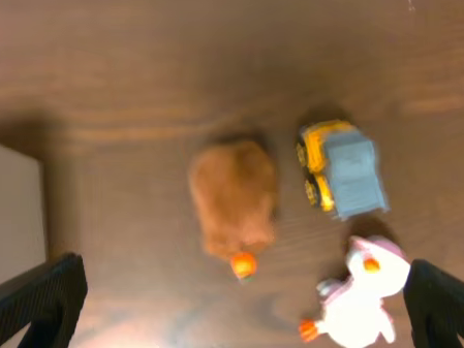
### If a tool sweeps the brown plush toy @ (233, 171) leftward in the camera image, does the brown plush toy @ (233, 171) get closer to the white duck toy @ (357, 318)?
no

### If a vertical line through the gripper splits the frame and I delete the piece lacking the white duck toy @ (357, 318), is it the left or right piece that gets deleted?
left

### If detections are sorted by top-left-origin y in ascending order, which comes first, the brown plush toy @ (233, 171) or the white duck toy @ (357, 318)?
the brown plush toy

